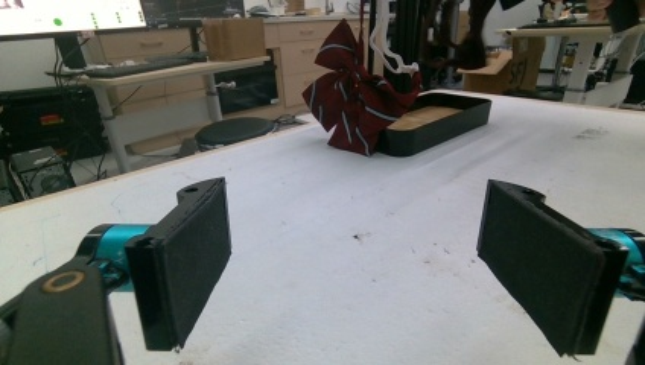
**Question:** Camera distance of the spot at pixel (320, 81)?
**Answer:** Roughly 0.39m from the viewpoint.

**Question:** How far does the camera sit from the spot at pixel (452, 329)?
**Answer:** It's roughly 0.15m from the lens.

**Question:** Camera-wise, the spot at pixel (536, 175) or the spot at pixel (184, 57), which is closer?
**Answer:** The spot at pixel (536, 175) is closer to the camera.

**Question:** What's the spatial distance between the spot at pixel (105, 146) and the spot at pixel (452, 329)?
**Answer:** Best guess: 2.53m.

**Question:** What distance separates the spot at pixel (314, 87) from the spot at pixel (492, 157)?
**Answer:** They're about 0.21m apart.

